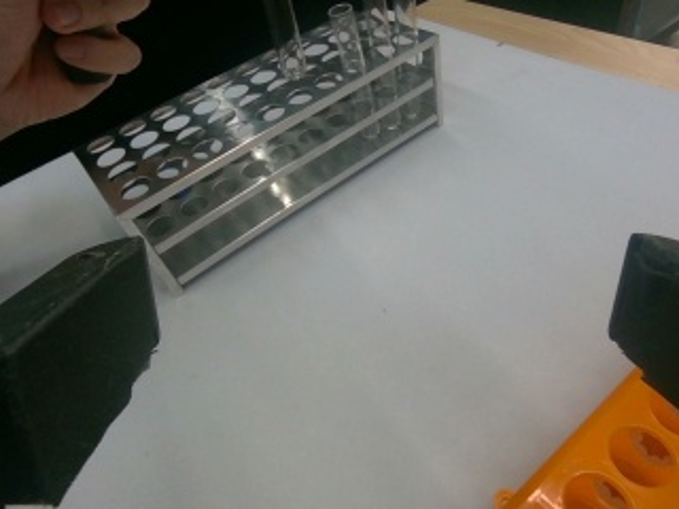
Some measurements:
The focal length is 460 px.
the camera and the point at (353, 198) less than 590 mm apart? True or false?
True.
which is deeper the point at (238, 336) or the point at (117, 321)
Answer in a sentence.
Of the point at (238, 336) and the point at (117, 321), the one with the larger depth is the point at (238, 336).
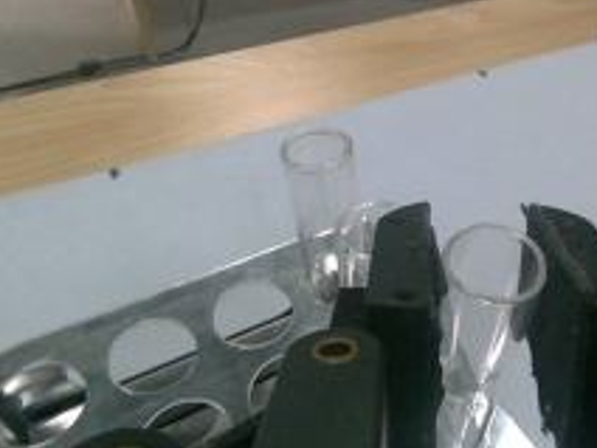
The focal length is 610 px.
the camera and the point at (7, 94) less than 800 mm apart? True or false?
False.
which is deeper the point at (420, 331) or the point at (99, 378)
Answer in a sentence.
Of the point at (420, 331) and the point at (99, 378), the one with the larger depth is the point at (99, 378).
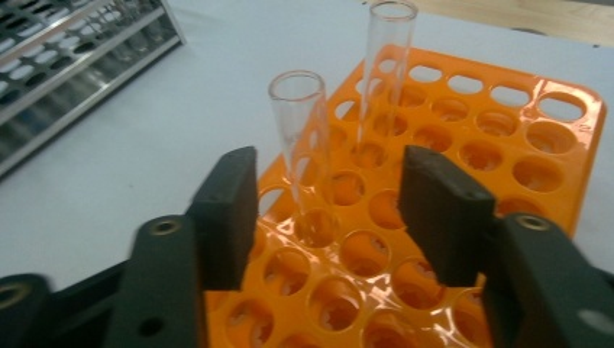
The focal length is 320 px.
the camera and the point at (453, 160) less than 230 mm apart? True or false?
True.
which is deeper the point at (446, 190) or the point at (196, 118)
Answer in a sentence.
Of the point at (446, 190) and the point at (196, 118), the one with the larger depth is the point at (196, 118).
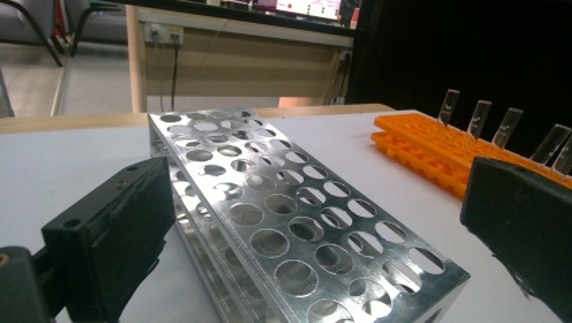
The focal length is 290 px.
the camera and the point at (189, 92) less than 2300 mm apart? True or false?
True.
which is deeper the point at (154, 73) or the point at (57, 38)
Answer in a sentence.
Of the point at (154, 73) and the point at (57, 38), the one with the larger depth is the point at (57, 38).
